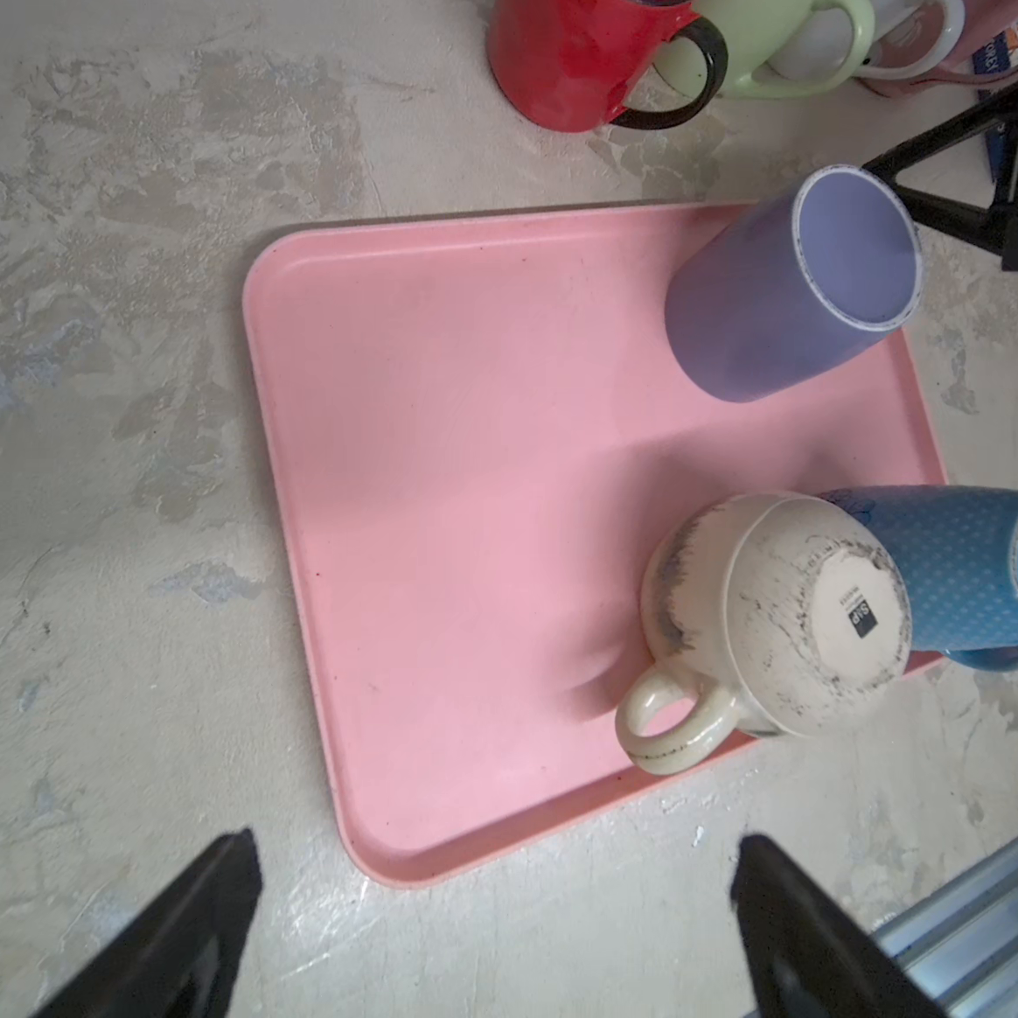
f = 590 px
Nudging the blue mug at x=993, y=553 so it sits further from the image's vertical centre line means moving it which way, left or right? Answer: right
In top-left-origin pixel coordinates, is the y of the cream mug at x=777, y=622 minus the y of the upended red mug at x=578, y=28 negative or positive? Answer: positive
Which of the cream mug at x=777, y=622 or the blue mug at x=993, y=553 could be slid right, as the camera sees it, without getting any closer to the other? Answer: the blue mug
To centre the cream mug at x=777, y=622 in the shot, which way should the camera pan, right or left? Answer: right
If a banner gradually covered the image from the bottom up, which of the upended red mug at x=578, y=28 or the blue mug at x=993, y=553 would be hidden first? Answer: the blue mug
